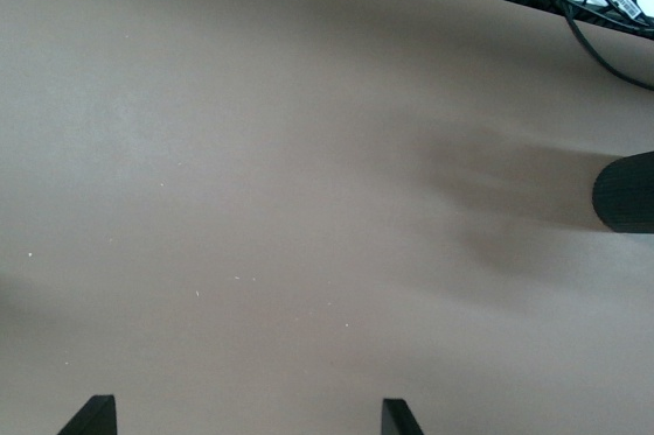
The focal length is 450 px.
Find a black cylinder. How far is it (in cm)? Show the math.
Position in the image: (624, 186)
Endpoints: (623, 158), (623, 231)
Size in pixels = 231 - 158 = 73 px
Physical size ≈ 8.6 cm
Depth = focal length × physical size / size in pixels = 450 × 8.6 / 73 = 53.0 cm
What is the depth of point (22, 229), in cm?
57.0
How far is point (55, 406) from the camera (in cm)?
58.4
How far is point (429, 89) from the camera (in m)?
0.55
